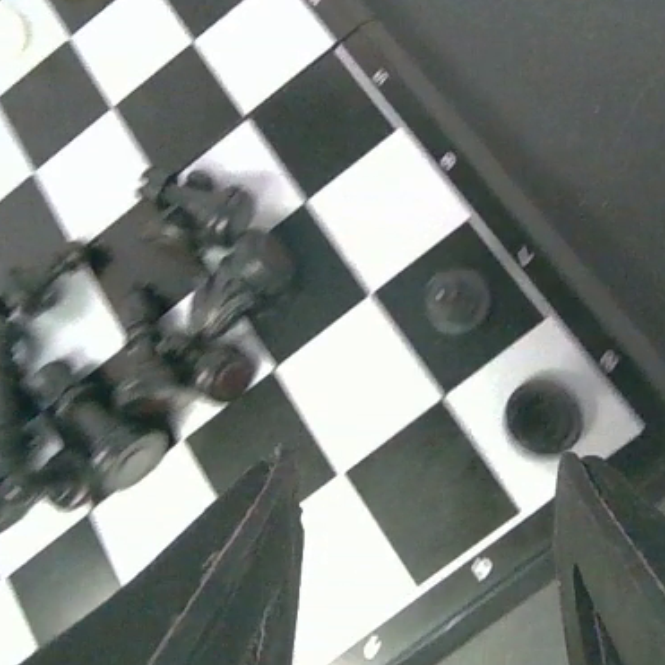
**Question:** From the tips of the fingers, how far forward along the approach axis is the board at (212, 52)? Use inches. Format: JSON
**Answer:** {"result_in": 5.4}

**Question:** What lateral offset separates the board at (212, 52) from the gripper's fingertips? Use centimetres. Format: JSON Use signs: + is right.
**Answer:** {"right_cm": -6.2}

